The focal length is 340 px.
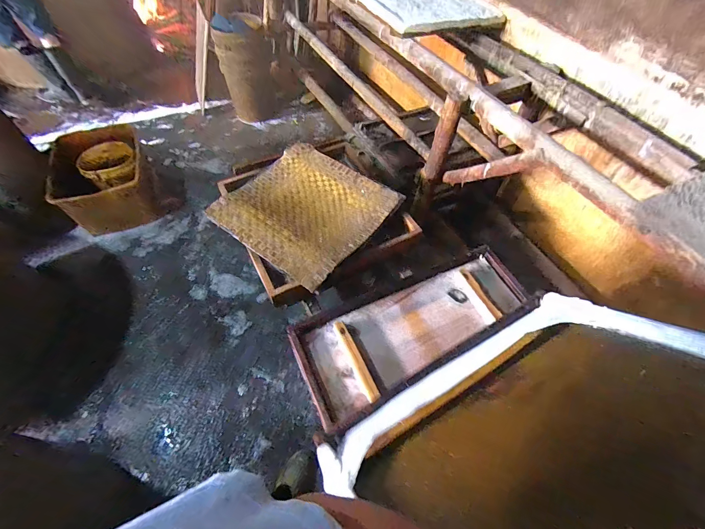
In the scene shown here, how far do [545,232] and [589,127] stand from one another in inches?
22.70

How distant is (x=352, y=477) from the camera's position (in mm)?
470

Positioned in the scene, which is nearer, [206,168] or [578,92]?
[578,92]

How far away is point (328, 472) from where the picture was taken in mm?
486

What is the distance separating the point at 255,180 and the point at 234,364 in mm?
764

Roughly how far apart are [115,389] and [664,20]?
2201 mm

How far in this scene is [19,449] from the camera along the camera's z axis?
3.704 feet

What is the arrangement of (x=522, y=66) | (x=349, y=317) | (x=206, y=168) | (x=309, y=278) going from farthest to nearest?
(x=206, y=168)
(x=522, y=66)
(x=309, y=278)
(x=349, y=317)

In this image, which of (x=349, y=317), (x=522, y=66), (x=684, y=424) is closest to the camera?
(x=684, y=424)

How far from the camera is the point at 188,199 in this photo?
201.9cm

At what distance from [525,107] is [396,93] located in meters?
1.10

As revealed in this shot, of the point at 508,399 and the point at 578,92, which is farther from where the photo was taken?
the point at 578,92

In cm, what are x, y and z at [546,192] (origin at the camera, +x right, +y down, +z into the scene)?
(88.4, -32.6, 154.4)

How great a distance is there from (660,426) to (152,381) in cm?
152.2

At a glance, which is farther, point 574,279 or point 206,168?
point 206,168

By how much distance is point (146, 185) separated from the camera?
2122 mm

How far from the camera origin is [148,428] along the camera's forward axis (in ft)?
4.20

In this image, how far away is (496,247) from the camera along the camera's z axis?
183.3 centimetres

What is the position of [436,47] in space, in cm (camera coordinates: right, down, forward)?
(44.0, -113.6, 178.0)

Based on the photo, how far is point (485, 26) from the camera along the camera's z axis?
1.32 m

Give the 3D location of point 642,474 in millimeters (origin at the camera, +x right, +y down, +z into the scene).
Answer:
(335, 243, 393)

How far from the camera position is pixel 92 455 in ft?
3.93

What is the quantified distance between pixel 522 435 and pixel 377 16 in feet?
4.93
